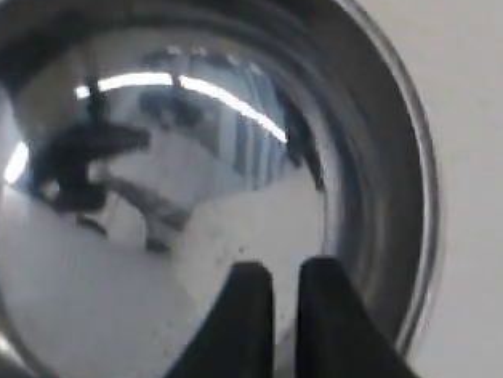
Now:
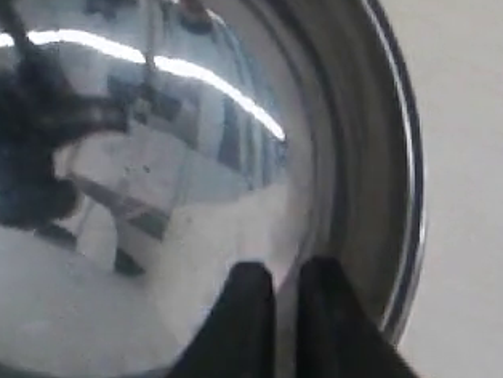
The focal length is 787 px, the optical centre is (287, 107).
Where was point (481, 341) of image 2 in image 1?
[486, 338]
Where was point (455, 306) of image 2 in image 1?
[462, 306]
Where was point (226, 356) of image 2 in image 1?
on the gripper
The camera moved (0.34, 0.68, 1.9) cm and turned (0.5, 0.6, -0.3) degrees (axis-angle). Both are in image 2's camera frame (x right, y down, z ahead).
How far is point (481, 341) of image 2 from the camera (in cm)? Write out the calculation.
In image 1: (486, 338)
Lens distortion: small
With the camera's turn undone = (486, 338) rotated by (-0.5, -0.6, 0.3) degrees = (477, 346)
Disparity in y = 346 - 341 = 5 px, too small to triangulate
Depth ≈ 21.3 cm
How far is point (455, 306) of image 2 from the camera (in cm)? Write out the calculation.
In image 1: (462, 306)
Lens distortion: small
With the camera's turn undone = (462, 306) rotated by (-0.5, -0.6, 0.3) degrees = (453, 314)
Disparity in y = 314 - 306 = 8 px, too small to triangulate
Depth ≈ 21.5 cm
